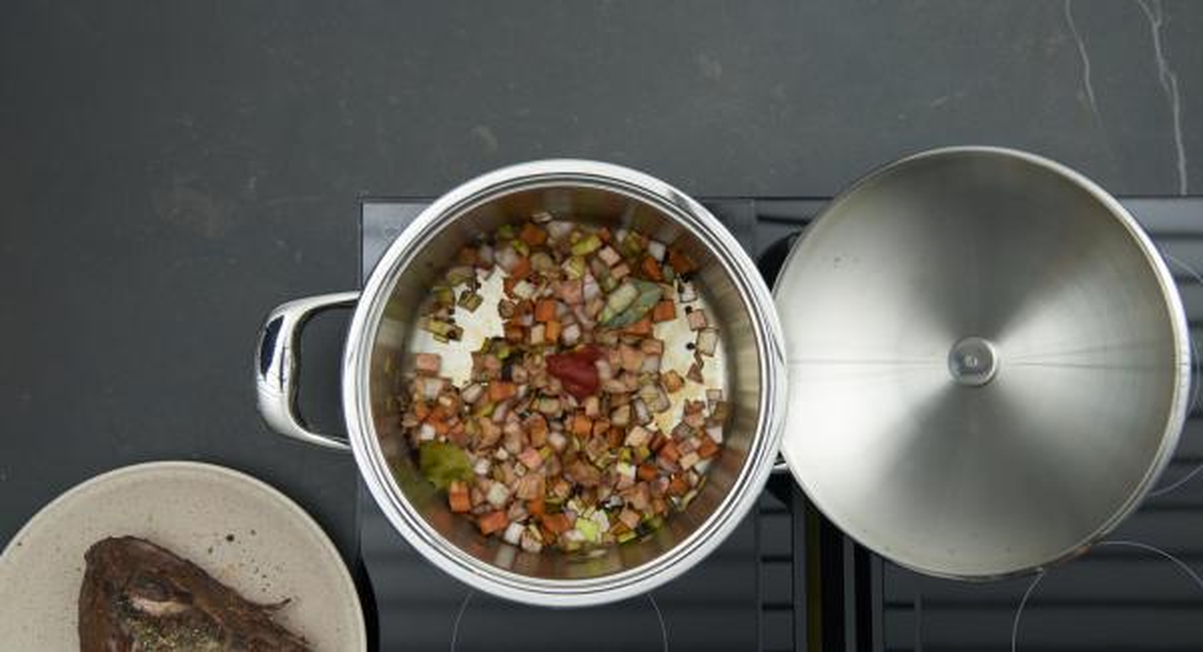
How broad is the stainless steel pot at (397, 330)?
Answer: About 26 cm
From this photo, how wide is the stainless steel lid at (979, 362)?
Answer: About 25 cm
How far away does the pot handle at (287, 368) sit from the point where this was shot?
Answer: About 74 cm
Tell me the distance from the viewpoint to the stainless steel pot at (397, 330).
Answer: About 77 cm
How wide is the pot rim at (476, 564), so I know how far to open the claw?
Answer: About 25 cm
